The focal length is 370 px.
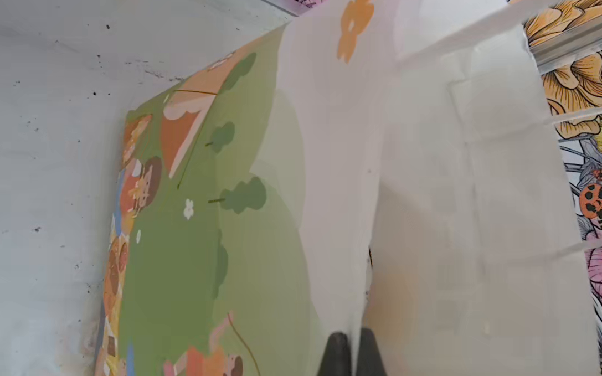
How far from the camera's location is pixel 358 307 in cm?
9.2

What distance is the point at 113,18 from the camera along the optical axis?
0.329 metres

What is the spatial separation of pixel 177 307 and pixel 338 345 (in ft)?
0.331

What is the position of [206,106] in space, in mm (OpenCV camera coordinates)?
(-42, -36, 175)

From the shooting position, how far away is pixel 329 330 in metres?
0.100

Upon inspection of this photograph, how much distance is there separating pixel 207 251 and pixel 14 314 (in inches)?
7.04

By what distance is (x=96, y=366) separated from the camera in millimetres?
264

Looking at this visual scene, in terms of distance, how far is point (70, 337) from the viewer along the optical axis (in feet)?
0.908

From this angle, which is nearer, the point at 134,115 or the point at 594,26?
the point at 134,115

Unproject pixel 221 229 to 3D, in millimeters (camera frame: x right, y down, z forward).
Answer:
(-29, 14, 149)

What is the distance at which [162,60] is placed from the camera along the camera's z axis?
34.7cm

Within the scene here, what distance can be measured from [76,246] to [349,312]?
0.829 feet

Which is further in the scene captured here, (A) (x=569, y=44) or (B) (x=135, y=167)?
(A) (x=569, y=44)

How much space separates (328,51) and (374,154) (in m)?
0.042

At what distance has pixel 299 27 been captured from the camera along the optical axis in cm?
13.2

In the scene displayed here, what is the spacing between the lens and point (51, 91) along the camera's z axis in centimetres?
29.3

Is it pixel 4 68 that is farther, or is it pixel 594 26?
pixel 594 26

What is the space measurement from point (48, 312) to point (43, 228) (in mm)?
50

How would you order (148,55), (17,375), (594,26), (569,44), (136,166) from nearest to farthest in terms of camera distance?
(136,166) → (17,375) → (148,55) → (594,26) → (569,44)

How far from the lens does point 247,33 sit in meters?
0.411

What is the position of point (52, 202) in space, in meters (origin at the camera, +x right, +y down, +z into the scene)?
(-0.166, 0.007, 0.283)

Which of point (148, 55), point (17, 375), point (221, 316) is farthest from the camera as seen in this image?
point (148, 55)

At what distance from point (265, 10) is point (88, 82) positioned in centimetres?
21.1
